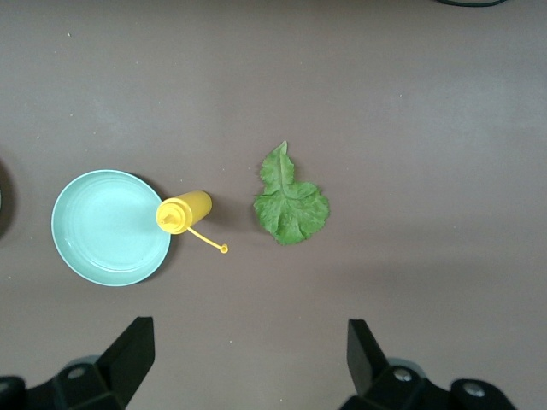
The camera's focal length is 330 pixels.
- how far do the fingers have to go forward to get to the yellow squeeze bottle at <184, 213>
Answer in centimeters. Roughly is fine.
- 26 centimeters
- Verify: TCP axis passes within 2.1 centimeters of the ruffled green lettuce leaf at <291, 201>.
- no
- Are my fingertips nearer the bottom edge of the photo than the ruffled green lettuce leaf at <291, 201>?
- yes
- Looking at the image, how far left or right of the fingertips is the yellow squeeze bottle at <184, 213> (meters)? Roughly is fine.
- left: 0.10 meters
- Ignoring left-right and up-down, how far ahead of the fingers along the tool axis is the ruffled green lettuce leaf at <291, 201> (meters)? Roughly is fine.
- 0.40 meters
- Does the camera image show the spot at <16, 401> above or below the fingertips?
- below
